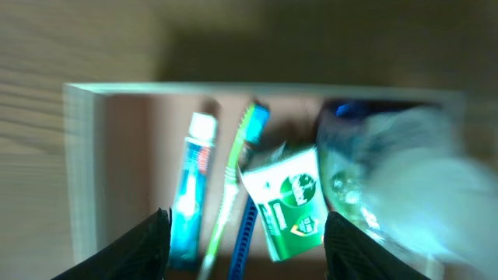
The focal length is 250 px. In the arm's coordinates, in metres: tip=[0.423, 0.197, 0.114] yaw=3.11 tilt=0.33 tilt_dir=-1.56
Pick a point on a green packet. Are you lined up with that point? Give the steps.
Green packet: at (282, 185)
Going straight down, the gripper lands at: (248, 171)
Offset right in the image: about 0.026 m
Offset up in the image: about -0.009 m
Image right, in the arm's axes = (cos(yaw), sin(yaw)) = (cos(3.11), sin(3.11)) = (-1.000, 0.032)
Image up, in the arm's axes = (-sin(yaw), cos(yaw)) = (-0.032, -1.000)
Move = offset right * image right + offset up * image up = 0.026 * (-1.000, 0.032) + (-0.009) * (-0.032, -1.000) = (-0.026, 0.010) m
New position = tip + move = (0.423, 0.197) + (-0.026, 0.010) = (0.397, 0.207) m
Length of the move = sqrt((-0.026)^2 + 0.010^2) = 0.028 m
Lined up (within 0.02 m)? 0.028 >= 0.02, so no
